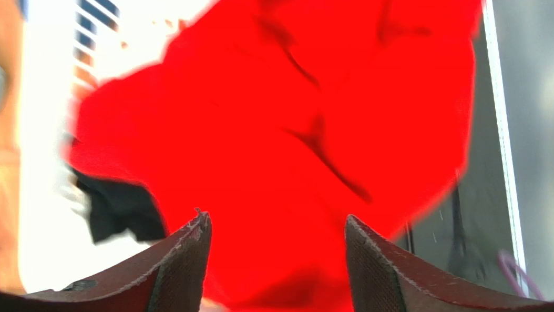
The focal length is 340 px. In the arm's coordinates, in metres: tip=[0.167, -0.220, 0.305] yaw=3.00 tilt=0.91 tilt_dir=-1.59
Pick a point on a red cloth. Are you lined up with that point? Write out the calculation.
Red cloth: at (234, 129)
Going straight down, the gripper lands at: (313, 203)
Error right in the image ≈ -0.053 m
Error up in the image ≈ 0.063 m
Image right, in the arm's axes = (cos(yaw), sin(yaw)) = (cos(3.00), sin(3.00)) = (-0.990, 0.141)
Image up, in the arm's axes = (-sin(yaw), cos(yaw)) = (-0.141, -0.990)
Move = error right × image right + error up × image up = -0.053 × (-0.990, 0.141) + 0.063 × (-0.141, -0.990) = (0.044, -0.070) m
Target = tip + move = (0.167, -0.220) + (0.044, -0.070) = (0.211, -0.290) m
Length of the move = √(0.044² + (-0.070)²) = 0.083 m
Lined up (within 0.02 m)? 0.083 ≥ 0.02, so no
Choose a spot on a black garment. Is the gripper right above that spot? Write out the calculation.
Black garment: at (124, 210)
Going straight down, the gripper lands at: (313, 203)
Error right in the image ≈ -0.185 m
Error up in the image ≈ -0.007 m
Image right, in the arm's axes = (cos(yaw), sin(yaw)) = (cos(3.00), sin(3.00)) = (-0.990, 0.141)
Image up, in the arm's axes = (-sin(yaw), cos(yaw)) = (-0.141, -0.990)
Move = error right × image right + error up × image up = -0.185 × (-0.990, 0.141) + (-0.007) × (-0.141, -0.990) = (0.184, -0.019) m
Target = tip + move = (0.167, -0.220) + (0.184, -0.019) = (0.351, -0.239) m
Length of the move = √(0.184² + (-0.019)²) = 0.185 m
Lined up (within 0.02 m)? 0.185 ≥ 0.02, so no
